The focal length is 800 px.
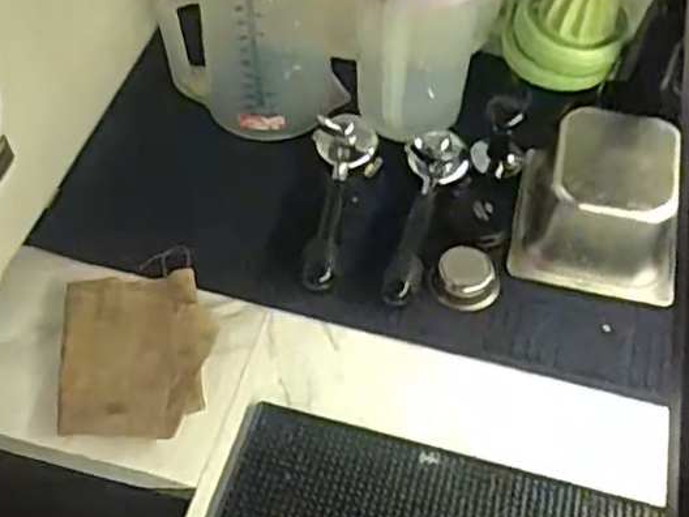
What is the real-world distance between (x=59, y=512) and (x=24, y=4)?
0.905 m

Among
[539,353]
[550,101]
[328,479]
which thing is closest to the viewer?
[328,479]

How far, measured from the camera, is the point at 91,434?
0.664 m

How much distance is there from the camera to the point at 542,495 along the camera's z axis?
25.55 inches

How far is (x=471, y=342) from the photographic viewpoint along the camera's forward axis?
0.729 m

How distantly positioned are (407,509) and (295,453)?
4.15 inches

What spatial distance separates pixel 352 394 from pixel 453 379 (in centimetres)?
9.2

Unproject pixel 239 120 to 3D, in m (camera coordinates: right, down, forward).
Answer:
(-0.114, -0.150, 0.880)

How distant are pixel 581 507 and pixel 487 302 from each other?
204 mm

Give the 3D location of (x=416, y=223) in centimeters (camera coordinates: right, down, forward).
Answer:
(7.0, -3.2, 76.2)

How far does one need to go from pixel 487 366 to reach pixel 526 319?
6.3 centimetres

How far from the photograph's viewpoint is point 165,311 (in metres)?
0.735

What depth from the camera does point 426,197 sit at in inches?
31.45

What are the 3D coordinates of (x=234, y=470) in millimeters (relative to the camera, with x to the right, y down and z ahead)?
(-92, 178, 662)

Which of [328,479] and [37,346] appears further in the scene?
[37,346]

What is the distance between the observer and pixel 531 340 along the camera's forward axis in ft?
2.396

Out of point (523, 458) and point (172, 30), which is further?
point (172, 30)

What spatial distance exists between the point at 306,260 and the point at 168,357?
15.9 centimetres

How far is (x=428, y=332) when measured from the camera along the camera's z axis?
742mm

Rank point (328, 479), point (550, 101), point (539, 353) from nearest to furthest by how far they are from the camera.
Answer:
1. point (328, 479)
2. point (539, 353)
3. point (550, 101)

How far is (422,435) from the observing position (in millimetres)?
682

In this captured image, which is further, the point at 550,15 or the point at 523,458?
the point at 550,15

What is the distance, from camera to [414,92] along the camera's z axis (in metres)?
0.862
